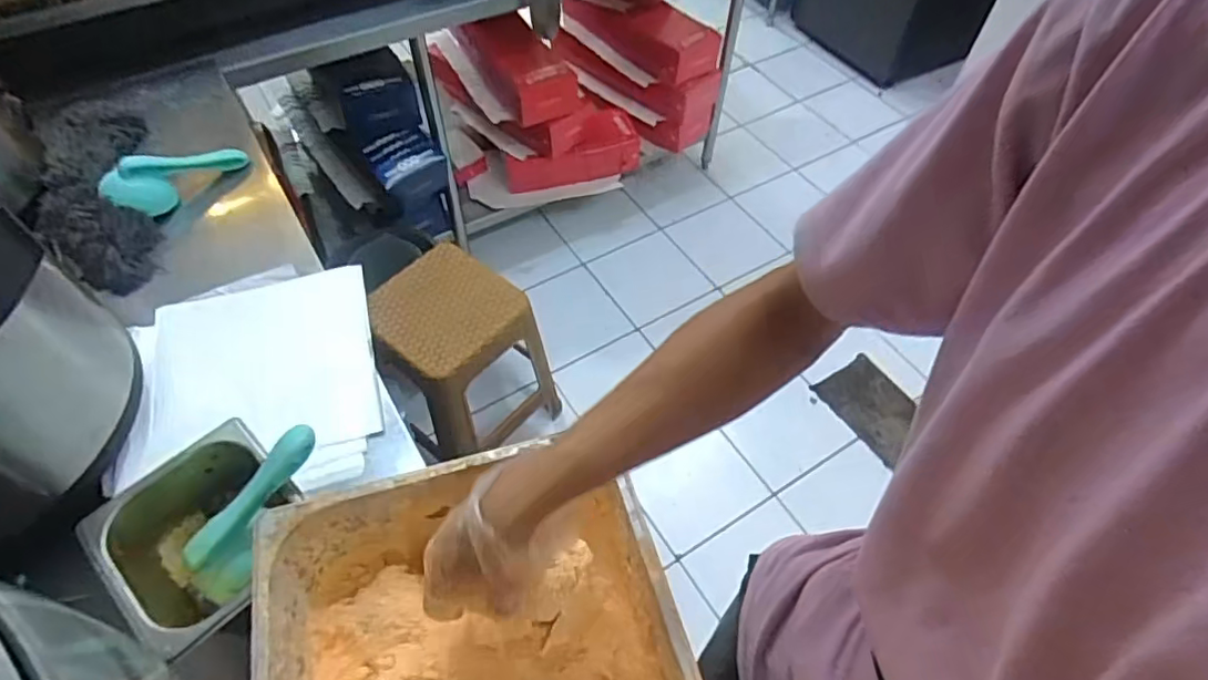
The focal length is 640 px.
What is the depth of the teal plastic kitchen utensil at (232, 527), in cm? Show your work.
Edge pixels: (314, 443), (191, 582)
Real size ~ 17.6 cm
Apparent size = sqrt((314 - 191)**2 + (582 - 443)**2) = 186 px
Depth = focal length * real size / apparent size = 640 * 17.6 / 186 = 60.6 cm
